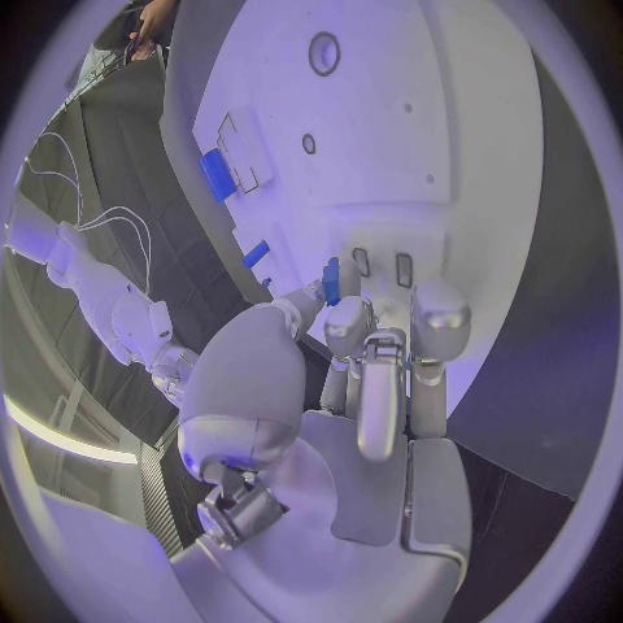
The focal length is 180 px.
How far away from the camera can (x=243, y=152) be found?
0.14m

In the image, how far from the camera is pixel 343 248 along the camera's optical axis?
150 millimetres

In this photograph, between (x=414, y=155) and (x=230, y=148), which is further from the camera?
(x=230, y=148)

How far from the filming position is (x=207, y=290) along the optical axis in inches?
39.57

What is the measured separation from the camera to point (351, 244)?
0.14 metres

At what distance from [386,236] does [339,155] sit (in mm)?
55

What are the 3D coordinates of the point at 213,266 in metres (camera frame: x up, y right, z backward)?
(0.235, -0.644, -1.003)

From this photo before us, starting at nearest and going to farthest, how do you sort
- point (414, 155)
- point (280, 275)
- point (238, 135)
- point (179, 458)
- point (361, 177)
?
point (414, 155) → point (361, 177) → point (238, 135) → point (280, 275) → point (179, 458)

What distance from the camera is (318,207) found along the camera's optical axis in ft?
0.46

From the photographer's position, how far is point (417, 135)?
61mm

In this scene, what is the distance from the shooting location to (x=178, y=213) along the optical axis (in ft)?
2.47

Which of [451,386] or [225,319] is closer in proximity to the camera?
[451,386]

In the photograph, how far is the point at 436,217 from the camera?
3.26 inches

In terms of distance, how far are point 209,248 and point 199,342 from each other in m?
0.50

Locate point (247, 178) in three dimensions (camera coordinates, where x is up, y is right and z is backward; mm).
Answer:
(113, -70, -156)

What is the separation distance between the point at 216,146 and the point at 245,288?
424mm

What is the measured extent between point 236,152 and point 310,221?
0.10 m
